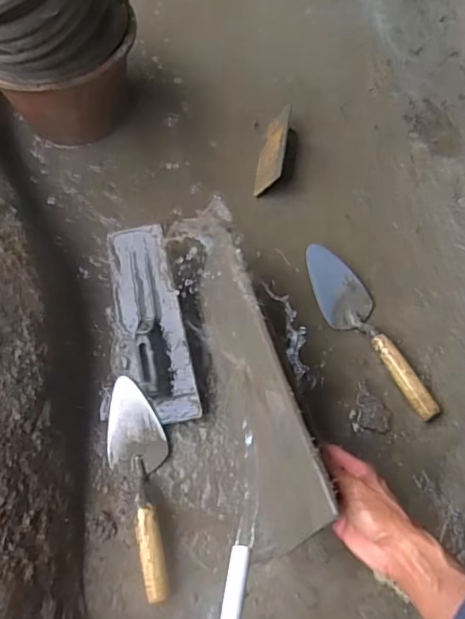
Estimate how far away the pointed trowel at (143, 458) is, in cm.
67.4
